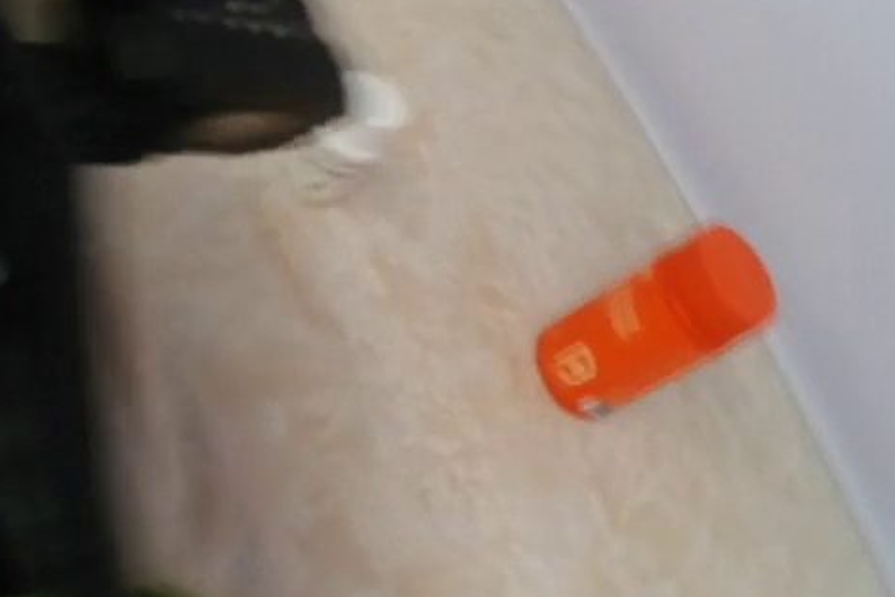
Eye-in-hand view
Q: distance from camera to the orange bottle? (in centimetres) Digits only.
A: 39
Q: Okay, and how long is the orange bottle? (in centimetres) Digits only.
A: 12
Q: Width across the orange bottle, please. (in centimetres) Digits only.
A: 5
